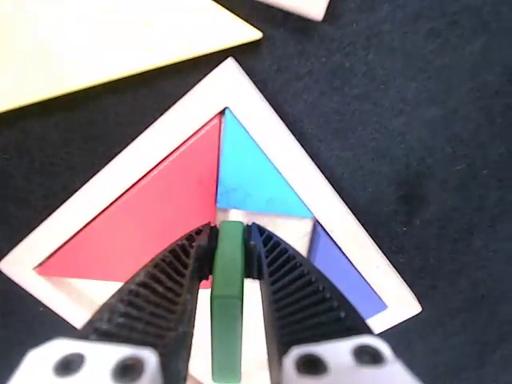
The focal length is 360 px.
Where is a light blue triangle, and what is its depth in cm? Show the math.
Position in the image: (252, 186)
Endpoints: (217, 204), (270, 162)
Size in the image = sqrt((270 - 217)**2 + (204 - 162)**2) = 68 px
True size ~ 2.5 cm
Distance from the camera = focal length * true size / size in the image = 360 * 2.5 / 68 = 13.2 cm
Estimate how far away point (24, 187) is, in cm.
13.8
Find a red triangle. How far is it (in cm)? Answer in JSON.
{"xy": [153, 211], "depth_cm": 13.5}
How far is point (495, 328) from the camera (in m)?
0.168
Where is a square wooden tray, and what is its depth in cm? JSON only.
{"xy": [145, 143], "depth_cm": 12.5}
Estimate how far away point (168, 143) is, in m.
0.125
